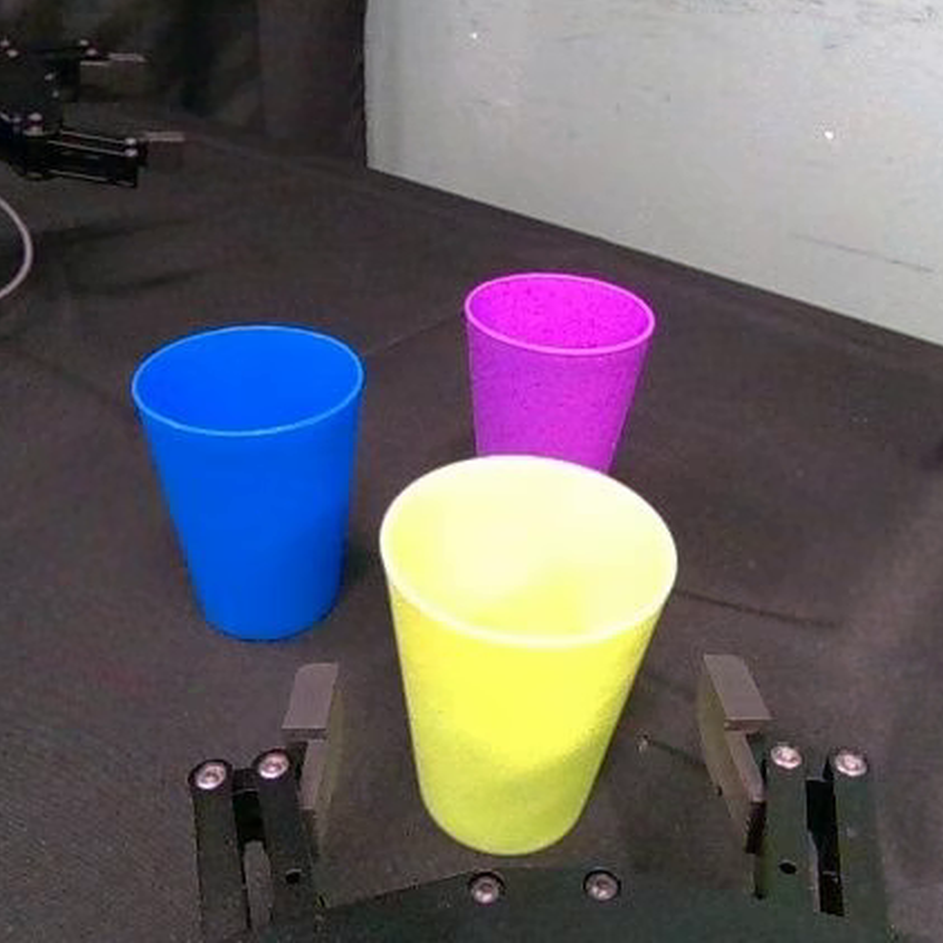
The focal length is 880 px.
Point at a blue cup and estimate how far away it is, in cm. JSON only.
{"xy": [244, 407], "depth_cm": 28.3}
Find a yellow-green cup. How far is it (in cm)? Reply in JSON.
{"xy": [528, 564], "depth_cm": 22.8}
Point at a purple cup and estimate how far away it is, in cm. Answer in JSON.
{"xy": [548, 407], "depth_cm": 28.3}
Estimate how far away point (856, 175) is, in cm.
72.6
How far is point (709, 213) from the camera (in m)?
0.829
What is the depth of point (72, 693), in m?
0.251
